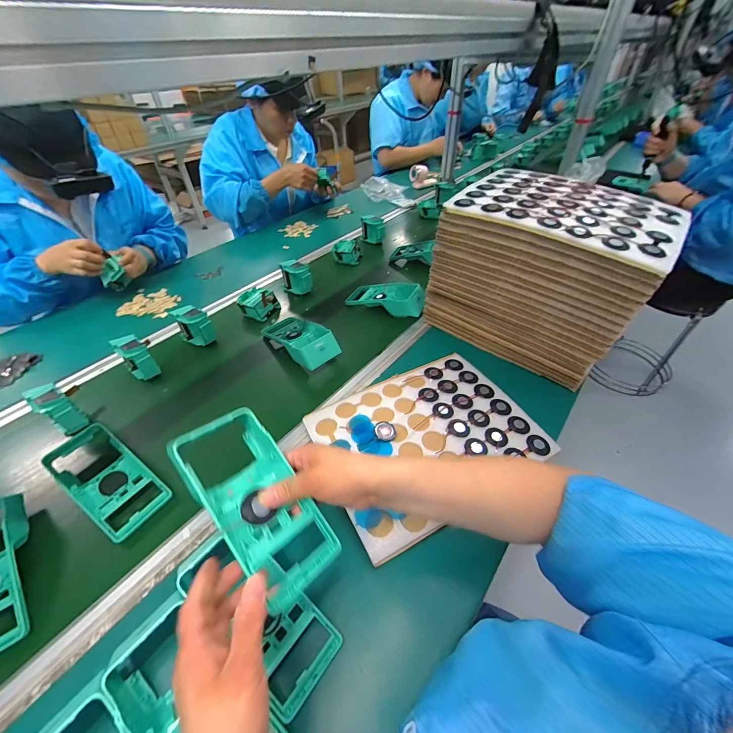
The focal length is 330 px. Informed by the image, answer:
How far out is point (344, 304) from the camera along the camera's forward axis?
2.608 feet

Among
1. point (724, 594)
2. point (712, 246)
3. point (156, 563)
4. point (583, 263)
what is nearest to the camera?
point (724, 594)

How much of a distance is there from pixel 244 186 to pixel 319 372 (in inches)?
30.63

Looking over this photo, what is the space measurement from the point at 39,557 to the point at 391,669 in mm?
455

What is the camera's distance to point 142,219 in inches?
36.66

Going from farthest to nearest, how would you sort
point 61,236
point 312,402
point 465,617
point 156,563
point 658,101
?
point 658,101, point 61,236, point 312,402, point 156,563, point 465,617

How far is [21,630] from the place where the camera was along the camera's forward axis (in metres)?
0.355

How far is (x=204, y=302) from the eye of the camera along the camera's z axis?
0.821m

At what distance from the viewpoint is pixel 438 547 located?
392 millimetres

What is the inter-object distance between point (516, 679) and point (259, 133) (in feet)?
4.571

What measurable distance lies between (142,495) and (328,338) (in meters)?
0.379

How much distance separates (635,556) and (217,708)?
30.3 cm

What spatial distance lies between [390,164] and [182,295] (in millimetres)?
1265

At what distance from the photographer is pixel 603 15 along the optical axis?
796mm

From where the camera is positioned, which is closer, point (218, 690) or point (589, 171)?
point (218, 690)

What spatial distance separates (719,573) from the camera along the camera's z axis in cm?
20.3

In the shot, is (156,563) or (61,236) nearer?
(156,563)

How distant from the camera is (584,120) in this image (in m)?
0.928

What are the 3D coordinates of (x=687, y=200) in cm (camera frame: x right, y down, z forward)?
(86.3, -44.7, 87.8)

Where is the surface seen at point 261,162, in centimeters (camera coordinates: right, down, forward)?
(-35.6, -69.5, 111.0)

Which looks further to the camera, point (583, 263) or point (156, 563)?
point (583, 263)

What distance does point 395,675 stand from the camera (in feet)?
1.096

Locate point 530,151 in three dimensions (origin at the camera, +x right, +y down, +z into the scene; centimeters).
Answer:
(78.4, -102.7, 155.6)
